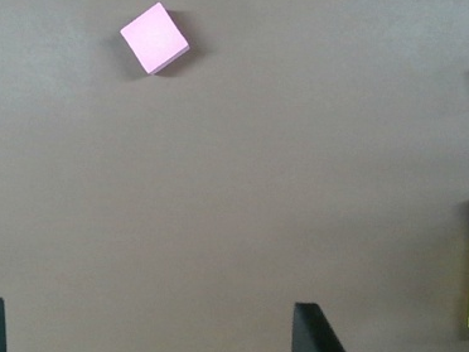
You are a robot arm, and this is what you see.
Measure the width of the pink block located at [155, 39] from the image.
=> about 0.057m
